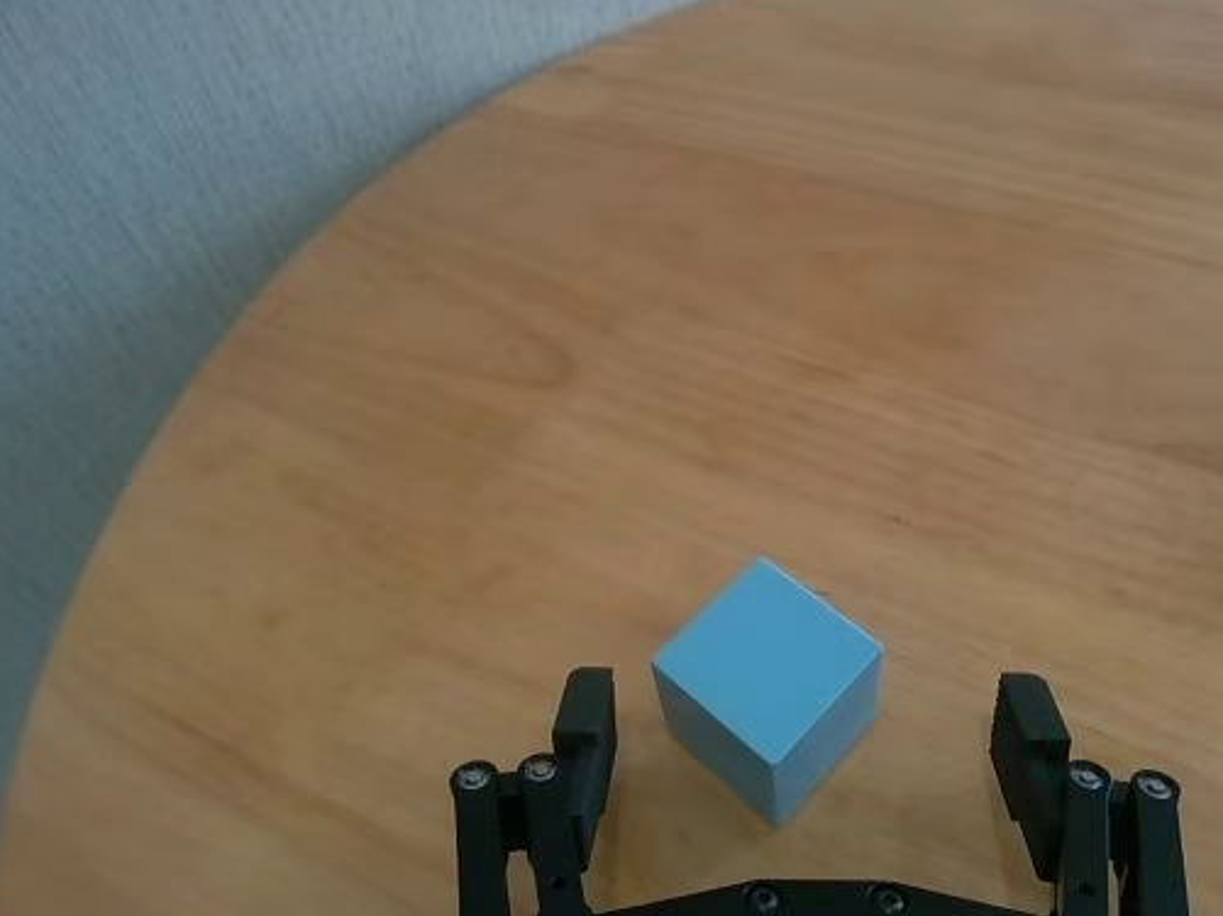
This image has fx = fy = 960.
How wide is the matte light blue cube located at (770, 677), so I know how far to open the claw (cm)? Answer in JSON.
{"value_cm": 3.9}
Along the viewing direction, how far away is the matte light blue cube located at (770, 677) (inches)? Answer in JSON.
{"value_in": 6.5}
